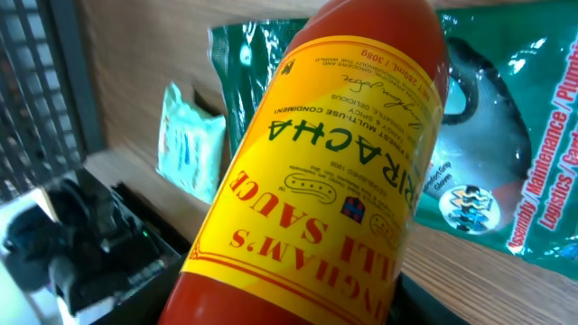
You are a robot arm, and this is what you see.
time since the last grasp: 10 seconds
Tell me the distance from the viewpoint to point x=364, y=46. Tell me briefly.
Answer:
Maybe 80 mm.
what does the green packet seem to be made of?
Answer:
it looks like shiny plastic.
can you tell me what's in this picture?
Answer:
a red sauce bottle with a yellow sriracha label is upside down up close, with a shiny green packet and a small pale teal packet behind it and some dark objects off to the left.
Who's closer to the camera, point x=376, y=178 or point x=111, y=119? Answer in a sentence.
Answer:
The nearer one is point x=376, y=178.
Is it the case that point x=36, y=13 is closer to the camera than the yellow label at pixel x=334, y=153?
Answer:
Nope
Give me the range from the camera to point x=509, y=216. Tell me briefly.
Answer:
Estimated at 158 mm.
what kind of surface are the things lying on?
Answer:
they're on a brown surface that looks like wood.
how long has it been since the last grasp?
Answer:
it's been 10 seconds since the last grasp.
